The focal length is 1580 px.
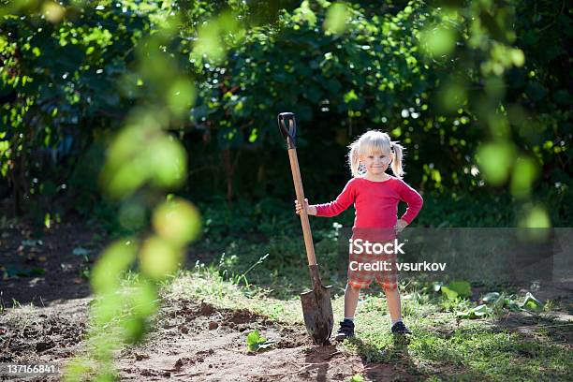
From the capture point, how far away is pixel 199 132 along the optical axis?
15555 millimetres

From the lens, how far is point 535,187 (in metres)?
13.7

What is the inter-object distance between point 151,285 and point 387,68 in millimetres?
3209

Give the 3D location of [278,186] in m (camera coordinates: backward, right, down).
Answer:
(-15.29, -0.08, -0.04)

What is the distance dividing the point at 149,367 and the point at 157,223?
692 cm

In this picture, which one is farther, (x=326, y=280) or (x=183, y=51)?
(x=183, y=51)

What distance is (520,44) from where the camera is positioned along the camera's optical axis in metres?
12.7

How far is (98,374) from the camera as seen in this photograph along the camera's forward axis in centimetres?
686

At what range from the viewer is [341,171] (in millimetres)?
15344

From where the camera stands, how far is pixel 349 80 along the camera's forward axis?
12594 mm

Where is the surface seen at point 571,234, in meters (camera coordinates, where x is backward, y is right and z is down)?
(-11.83, 2.13, 0.33)

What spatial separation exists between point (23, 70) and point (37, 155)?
3412 millimetres

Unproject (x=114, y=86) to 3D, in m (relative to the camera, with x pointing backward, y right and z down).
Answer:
(-13.00, -1.41, -0.86)

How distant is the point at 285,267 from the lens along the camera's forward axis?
11.3m

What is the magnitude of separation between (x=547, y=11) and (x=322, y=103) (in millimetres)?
2615

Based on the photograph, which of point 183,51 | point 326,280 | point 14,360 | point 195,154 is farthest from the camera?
point 195,154

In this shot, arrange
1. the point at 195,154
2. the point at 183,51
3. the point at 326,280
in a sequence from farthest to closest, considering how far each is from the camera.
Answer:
the point at 195,154, the point at 183,51, the point at 326,280

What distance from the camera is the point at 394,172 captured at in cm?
774

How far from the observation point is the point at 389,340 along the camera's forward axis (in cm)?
736

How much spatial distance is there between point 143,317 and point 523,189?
5636 millimetres

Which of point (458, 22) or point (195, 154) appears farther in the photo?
point (195, 154)

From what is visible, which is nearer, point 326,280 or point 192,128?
point 326,280

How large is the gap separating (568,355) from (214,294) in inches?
126
